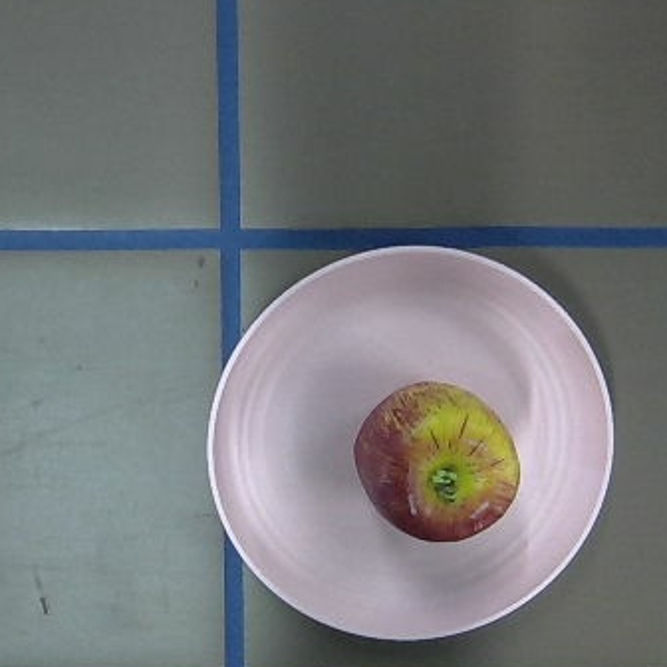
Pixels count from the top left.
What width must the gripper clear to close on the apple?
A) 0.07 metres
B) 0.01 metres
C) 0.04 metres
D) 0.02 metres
A)

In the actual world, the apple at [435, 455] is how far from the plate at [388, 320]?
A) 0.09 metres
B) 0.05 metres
A)

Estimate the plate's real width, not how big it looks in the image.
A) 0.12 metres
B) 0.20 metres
B)

